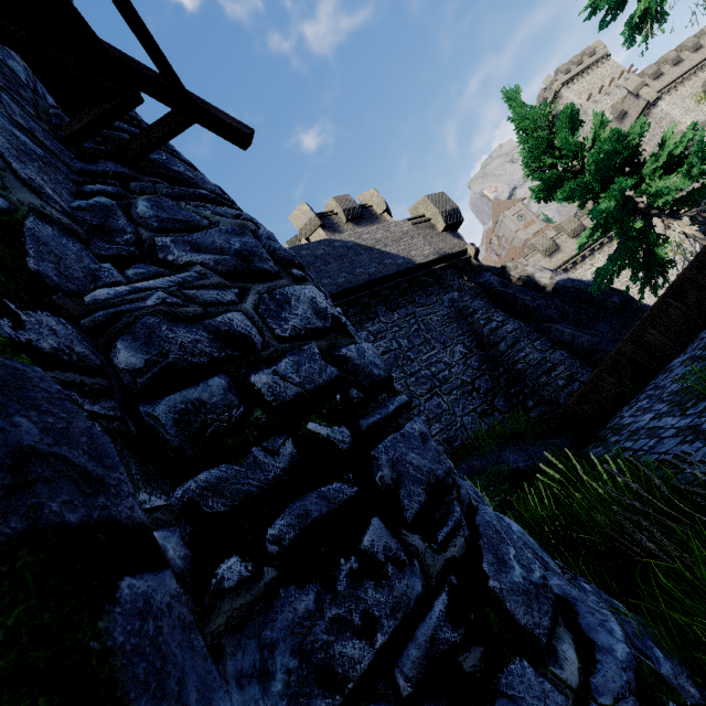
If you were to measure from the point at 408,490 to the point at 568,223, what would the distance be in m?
37.6

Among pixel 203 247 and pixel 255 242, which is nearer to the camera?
pixel 203 247

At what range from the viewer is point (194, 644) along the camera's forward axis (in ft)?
2.68

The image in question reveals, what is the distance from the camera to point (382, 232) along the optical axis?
15.0 m

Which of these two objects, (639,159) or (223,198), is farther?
(639,159)

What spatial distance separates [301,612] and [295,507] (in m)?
0.37

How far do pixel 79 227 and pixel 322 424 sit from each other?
6.17 feet

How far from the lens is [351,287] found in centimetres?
1276

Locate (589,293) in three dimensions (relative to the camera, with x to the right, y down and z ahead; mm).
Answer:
(9830, -2452, 14664)

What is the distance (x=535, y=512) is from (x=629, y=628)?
3.96 meters

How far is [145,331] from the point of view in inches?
61.9

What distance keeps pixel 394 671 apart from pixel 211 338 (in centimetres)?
160

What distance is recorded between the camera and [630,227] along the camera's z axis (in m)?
12.3

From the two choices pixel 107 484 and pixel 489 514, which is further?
pixel 489 514

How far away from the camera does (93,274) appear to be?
190 cm

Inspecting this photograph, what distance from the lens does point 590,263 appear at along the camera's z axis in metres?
31.5

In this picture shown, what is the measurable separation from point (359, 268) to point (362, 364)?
38.2ft

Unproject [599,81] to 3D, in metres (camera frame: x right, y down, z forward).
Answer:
(40.16, -44.29, 57.50)

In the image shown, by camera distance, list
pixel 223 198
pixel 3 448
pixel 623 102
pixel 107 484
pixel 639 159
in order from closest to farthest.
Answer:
1. pixel 3 448
2. pixel 107 484
3. pixel 223 198
4. pixel 639 159
5. pixel 623 102

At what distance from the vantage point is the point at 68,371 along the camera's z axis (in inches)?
51.4

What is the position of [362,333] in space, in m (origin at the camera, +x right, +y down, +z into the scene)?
(0.33, -0.68, 12.47)

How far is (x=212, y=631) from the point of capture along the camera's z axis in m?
1.12

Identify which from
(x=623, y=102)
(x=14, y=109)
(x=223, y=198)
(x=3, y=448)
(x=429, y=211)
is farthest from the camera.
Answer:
(x=623, y=102)
